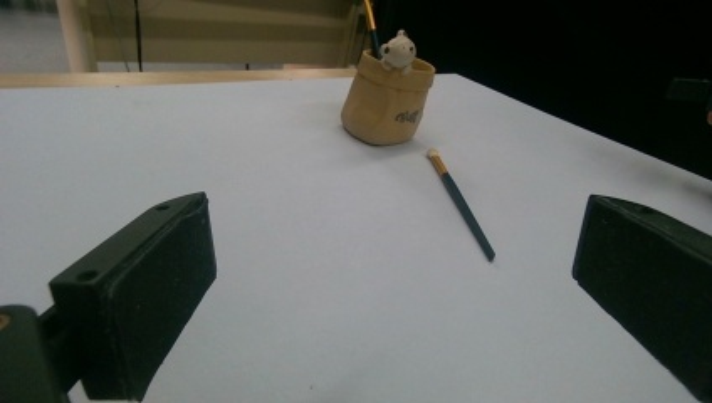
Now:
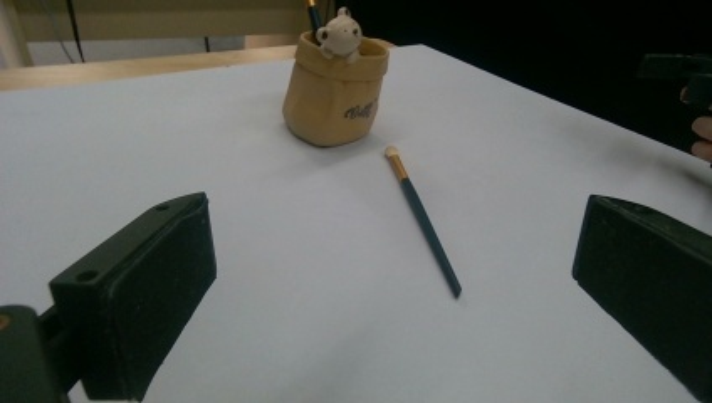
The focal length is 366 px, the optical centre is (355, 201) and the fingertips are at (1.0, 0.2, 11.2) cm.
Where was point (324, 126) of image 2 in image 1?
[378, 127]
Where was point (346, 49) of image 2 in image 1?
[403, 63]
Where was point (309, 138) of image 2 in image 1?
[364, 137]
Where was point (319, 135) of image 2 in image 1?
[373, 134]
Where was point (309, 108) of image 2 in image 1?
[367, 111]
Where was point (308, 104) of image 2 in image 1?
[366, 108]
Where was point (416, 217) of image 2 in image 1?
[455, 203]
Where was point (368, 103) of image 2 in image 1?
[415, 110]
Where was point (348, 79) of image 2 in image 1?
[401, 88]
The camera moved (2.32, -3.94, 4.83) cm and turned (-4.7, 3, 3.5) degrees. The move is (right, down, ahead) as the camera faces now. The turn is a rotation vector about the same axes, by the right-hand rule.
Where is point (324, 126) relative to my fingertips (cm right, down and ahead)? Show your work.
Same point in image 1: (378, 127)
Lens distortion: small
With the camera's turn undone = (378, 127) rotated by (4.7, -3, -3.5) degrees = (354, 95)
Shift in y = 95 - 126 = -31 px
Pixels from centre = 95 - 201 = -106 px
Depth = (focal length * move down - pixels from centre * move ahead) / shift = (366 * (-3.94) - (-106) * 4.83) / (-31) = (-1442.04 - (-511.98)) / (-31) = -930.06 / (-31) = 30.0 cm
Right of the camera = (x - centre x) * depth / focal length = (324 - 355) * 30.0 / 366 = -2.5 cm
Down from the camera = (y - centre y) * depth / focal length = (126 - 201) * 30.0 / 366 = -6.1 cm
Offset = (right, down, depth) - fingertips = (-2.5, -6.1, 30.0) - (1.0, 0.2, 11.2) = (-3.5, -6.3, 18.8) cm
Between the fingers? no
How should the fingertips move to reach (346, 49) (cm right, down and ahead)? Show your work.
Same point in image 1: (403, 63)
Lens distortion: small
With the camera's turn undone = (403, 63) rotated by (4.7, -3, -3.5) degrees = (375, 26)
Shift in x = 375 - 346 = 29 px
Pixels from centre = 375 - 355 = 20 px
Depth = (focal length * move right - pixels from centre * move ahead) / shift = (366 * 2.32 - 20 * 4.83) / 29 = (849.12 - 96.6) / 29 = 752.52 / 29 = 25.9 cm
Right of the camera = (x - centre x) * depth / focal length = (346 - 355) * 25.9 / 366 = -0.6 cm
Down from the camera = (y - centre y) * depth / focal length = (49 - 201) * 25.9 / 366 = -10.8 cm
Offset = (right, down, depth) - fingertips = (-0.6, -10.8, 25.9) - (1.0, 0.2, 11.2) = (-1.6, -11.0, 14.7) cm
Between the fingers? no
